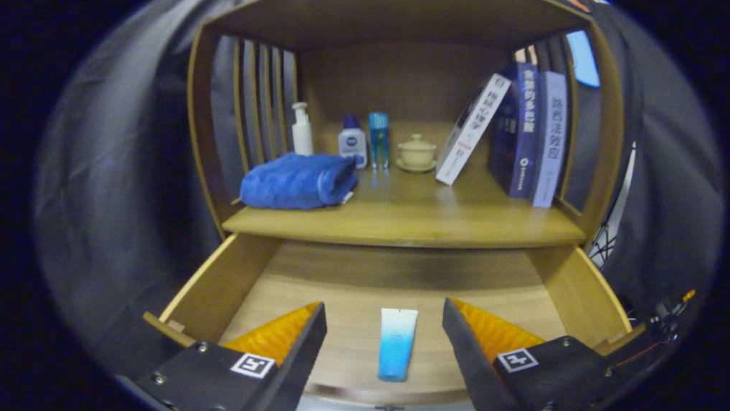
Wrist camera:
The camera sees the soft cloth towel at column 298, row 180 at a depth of 324mm.
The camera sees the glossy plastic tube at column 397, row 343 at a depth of 220mm.
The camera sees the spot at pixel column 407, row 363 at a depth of 194mm.
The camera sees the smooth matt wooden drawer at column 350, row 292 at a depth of 341mm.
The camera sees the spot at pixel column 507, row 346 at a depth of 73mm.
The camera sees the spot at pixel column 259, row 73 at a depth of 346mm.
